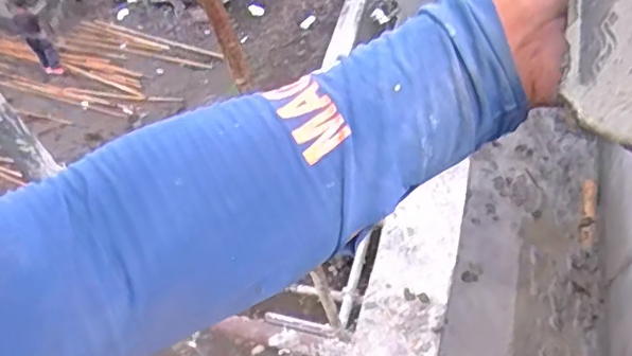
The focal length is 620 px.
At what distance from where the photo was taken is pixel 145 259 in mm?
265

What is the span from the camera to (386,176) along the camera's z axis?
0.948 feet

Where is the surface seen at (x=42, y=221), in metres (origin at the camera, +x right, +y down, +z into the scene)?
(-0.110, 0.018, 0.249)

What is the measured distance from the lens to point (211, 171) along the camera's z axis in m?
0.270

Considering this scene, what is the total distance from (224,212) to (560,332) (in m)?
0.813

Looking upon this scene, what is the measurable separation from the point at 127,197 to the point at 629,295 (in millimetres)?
782

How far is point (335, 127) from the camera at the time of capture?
28.0 cm

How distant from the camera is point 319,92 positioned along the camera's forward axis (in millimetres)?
286

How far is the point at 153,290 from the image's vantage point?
27.0 centimetres

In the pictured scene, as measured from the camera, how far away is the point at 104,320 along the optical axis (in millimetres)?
256

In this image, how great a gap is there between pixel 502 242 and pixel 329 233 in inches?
31.99

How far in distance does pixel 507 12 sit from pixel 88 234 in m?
0.218

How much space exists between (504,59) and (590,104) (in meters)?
0.061

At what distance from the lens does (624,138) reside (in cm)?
24.3

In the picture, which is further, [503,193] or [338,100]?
[503,193]

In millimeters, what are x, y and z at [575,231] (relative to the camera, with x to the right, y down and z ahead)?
(435, 90, 1034)

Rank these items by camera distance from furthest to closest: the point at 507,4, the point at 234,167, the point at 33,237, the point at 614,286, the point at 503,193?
1. the point at 503,193
2. the point at 614,286
3. the point at 507,4
4. the point at 234,167
5. the point at 33,237

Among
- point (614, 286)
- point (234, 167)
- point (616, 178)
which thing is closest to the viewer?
point (234, 167)

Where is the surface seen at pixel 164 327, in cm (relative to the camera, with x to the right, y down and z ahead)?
(-6.9, 6.9, 28.2)

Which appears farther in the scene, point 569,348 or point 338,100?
point 569,348

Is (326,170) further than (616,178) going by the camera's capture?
No

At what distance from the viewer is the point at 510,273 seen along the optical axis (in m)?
0.996

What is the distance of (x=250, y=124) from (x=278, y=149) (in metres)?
0.017
